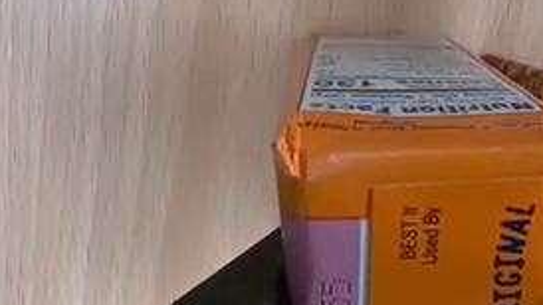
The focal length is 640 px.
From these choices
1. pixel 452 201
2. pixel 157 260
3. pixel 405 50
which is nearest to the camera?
pixel 452 201

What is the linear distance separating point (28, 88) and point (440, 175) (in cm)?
14.4

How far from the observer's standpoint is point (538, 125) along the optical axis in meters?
0.085

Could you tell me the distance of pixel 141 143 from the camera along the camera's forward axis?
7.82 inches

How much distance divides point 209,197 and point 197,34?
0.162 feet

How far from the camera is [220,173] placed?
0.203 meters

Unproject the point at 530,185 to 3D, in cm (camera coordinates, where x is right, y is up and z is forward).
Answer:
(3.2, -0.4, 7.7)

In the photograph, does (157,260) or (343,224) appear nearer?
(343,224)

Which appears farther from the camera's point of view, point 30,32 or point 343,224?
point 30,32

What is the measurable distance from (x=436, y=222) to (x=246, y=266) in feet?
0.087

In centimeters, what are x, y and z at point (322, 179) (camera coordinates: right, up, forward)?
(0.6, -0.3, 7.9)

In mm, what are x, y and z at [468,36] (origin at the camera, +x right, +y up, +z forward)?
(63, 37, 199)

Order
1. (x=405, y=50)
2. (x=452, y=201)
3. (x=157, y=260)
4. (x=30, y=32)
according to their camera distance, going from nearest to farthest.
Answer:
(x=452, y=201) < (x=405, y=50) < (x=30, y=32) < (x=157, y=260)

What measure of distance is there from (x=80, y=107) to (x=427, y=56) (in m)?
0.102

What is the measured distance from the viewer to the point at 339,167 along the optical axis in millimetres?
79

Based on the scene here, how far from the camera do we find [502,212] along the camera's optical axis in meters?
0.078

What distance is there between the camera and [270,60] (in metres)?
0.196

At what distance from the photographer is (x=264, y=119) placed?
200 millimetres

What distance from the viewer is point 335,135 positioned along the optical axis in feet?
0.277

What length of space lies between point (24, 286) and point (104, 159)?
46 millimetres

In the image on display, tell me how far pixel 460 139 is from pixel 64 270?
15.6cm

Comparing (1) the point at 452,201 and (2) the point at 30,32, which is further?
(2) the point at 30,32

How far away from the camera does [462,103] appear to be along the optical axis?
99mm
